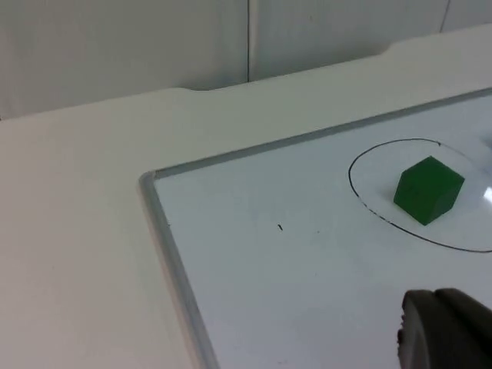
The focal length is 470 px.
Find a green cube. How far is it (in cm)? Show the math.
Location: (427, 189)
Opposite edges: (402, 173), (452, 207)
Size in the image = sqrt((452 - 402)^2 + (207 - 173)^2) = 60 px
Actual size: about 7.3 cm
Distance = focal length * actual size / size in the image = 470 * 7.3 / 60 = 57.2 cm
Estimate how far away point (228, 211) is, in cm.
56.7
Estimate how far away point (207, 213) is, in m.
0.56
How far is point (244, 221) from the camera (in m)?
0.56
